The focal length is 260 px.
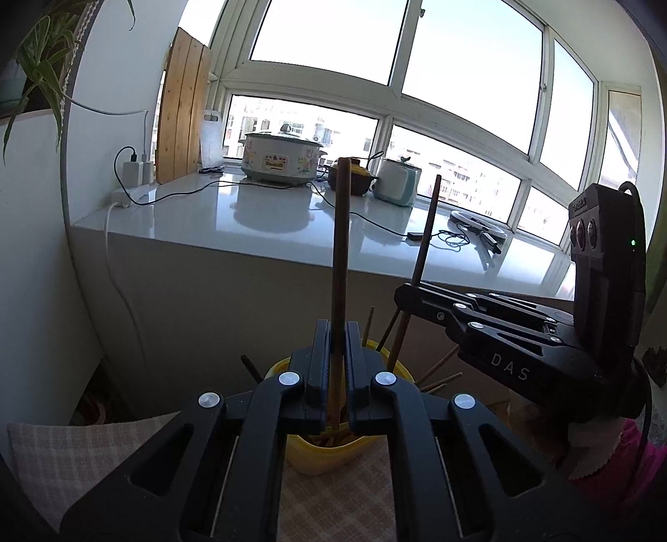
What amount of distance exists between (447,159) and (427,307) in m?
1.100

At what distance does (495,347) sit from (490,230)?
31.72 inches

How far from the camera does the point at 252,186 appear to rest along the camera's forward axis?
2.180 ft

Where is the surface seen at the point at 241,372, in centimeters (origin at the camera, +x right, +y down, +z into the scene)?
(-16.2, 19.0, 40.1)

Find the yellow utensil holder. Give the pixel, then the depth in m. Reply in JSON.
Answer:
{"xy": [317, 455], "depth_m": 0.160}

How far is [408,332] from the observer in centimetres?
39.7

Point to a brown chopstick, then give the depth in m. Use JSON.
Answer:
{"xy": [341, 267], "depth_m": 0.108}

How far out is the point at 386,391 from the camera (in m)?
0.076

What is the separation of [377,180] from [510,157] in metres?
0.768

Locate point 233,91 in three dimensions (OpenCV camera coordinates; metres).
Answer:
(-0.392, -0.670, 0.780)

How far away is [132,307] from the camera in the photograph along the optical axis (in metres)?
0.326

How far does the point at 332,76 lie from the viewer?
78.6 centimetres

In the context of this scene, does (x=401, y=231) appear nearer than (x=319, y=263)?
No

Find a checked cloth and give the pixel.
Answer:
[84, 450]

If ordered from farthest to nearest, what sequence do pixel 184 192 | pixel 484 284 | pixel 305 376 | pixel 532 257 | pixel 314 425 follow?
1. pixel 532 257
2. pixel 184 192
3. pixel 484 284
4. pixel 305 376
5. pixel 314 425

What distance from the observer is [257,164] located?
0.688m

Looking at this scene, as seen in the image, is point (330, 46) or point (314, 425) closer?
point (314, 425)

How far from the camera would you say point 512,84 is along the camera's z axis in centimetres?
82.0

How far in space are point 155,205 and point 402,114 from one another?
36.32 inches

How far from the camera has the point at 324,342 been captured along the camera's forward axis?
0.354ft
